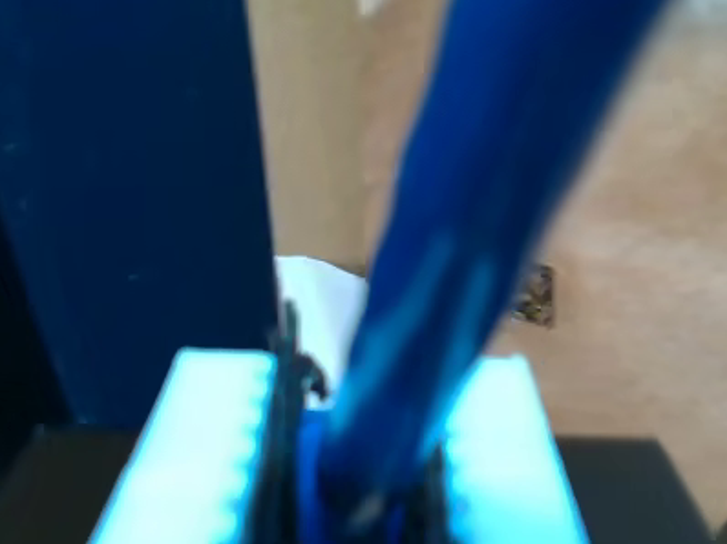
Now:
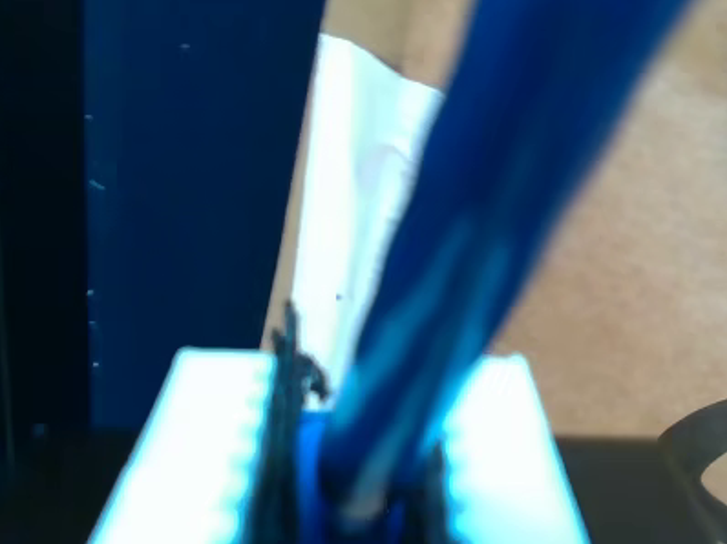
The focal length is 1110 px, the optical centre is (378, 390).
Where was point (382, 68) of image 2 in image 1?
[353, 279]
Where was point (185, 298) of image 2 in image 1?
hidden
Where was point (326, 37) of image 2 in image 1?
[290, 263]
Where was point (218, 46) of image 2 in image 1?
[175, 275]
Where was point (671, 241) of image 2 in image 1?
[677, 368]
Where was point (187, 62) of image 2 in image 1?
[149, 296]
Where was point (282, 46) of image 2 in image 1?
[238, 261]
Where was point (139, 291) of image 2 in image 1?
hidden
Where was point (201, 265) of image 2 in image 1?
hidden
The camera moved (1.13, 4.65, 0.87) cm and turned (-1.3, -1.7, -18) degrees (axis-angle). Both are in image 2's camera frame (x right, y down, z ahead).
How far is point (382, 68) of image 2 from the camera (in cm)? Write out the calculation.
In image 1: (353, 279)
Lens distortion: small
With the camera's turn undone = (353, 279) rotated by (1.3, 1.7, 18) degrees = (425, 257)
Disparity in y = 257 - 68 = 189 px
Pixels from centre = 257 - 390 = -133 px
Depth = (focal length * move down - pixels from centre * move ahead) / disparity = (1110 * 4.65 - (-133) * 0.87) / 189 = (5161.5 - (-115.71)) / 189 = 5277.21 / 189 = 27.9 cm
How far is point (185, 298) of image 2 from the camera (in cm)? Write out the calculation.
In image 1: hidden, so can't triangulate
Estimated depth ~ 40.9 cm
